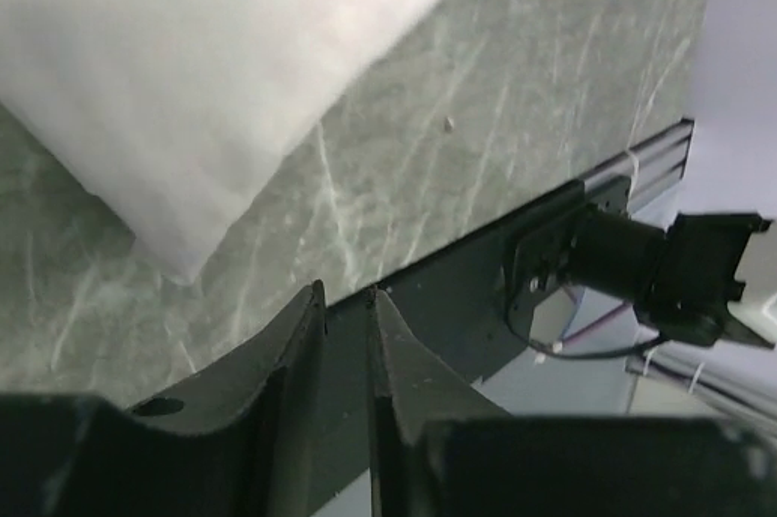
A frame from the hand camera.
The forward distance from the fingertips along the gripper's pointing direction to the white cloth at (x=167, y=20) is 0.084 m.
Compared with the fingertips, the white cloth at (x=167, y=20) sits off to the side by 0.057 m to the left.
